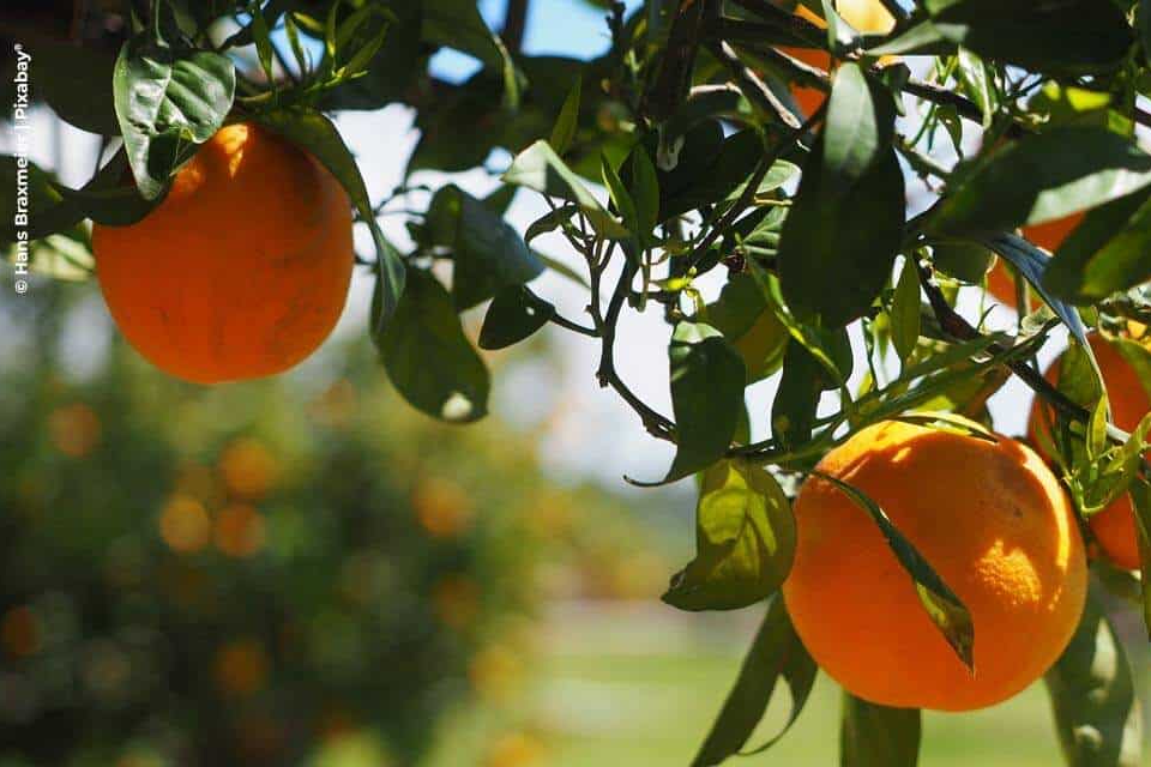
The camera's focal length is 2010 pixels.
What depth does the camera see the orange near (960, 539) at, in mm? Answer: About 606 millimeters.
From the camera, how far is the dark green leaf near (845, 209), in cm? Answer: About 46.6 centimeters.
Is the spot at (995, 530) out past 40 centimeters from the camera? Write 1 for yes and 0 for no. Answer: 1
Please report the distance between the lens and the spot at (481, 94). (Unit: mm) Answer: About 795 millimeters.
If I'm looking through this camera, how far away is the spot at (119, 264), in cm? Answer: About 65.2 centimeters.
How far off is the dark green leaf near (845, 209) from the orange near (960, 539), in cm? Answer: About 17.2 centimeters.
